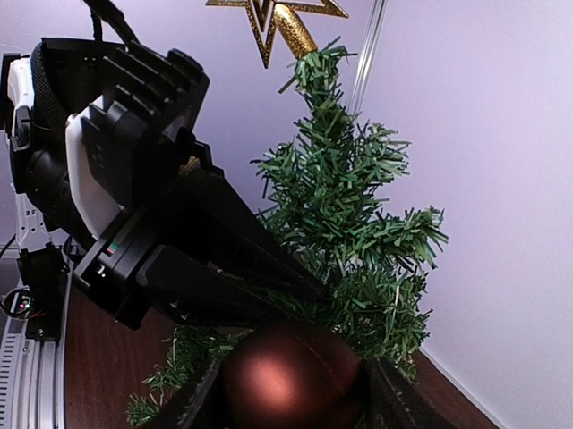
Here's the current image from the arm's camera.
[request] What's the range from the camera to the point at 228,132? Answer in a sentence.
[reply] The image puts the point at 228,132 at a depth of 71.8cm.
[request] the point at 368,230 vs the point at 183,153, which is further away
Answer in a sentence.
[reply] Between the point at 368,230 and the point at 183,153, the more distant from the lens is the point at 368,230.
[request] Estimate how far from the lens the point at 500,361 is. Answer in a sentence.
[reply] The point at 500,361 has a depth from the camera of 46.9cm.
[request] The point at 62,66 further away than the point at 58,26? Reply YES or NO.
[reply] NO
[request] Could you work out the distance between the point at 368,230 and the point at 58,26? Answer in a sentence.
[reply] Measured point to point, the point at 368,230 and the point at 58,26 are 71.1cm apart.
[request] Depth reading at the point at 91,52? Answer in a sentence.
[reply] Seen from the camera, the point at 91,52 lies at a depth of 12.2cm.
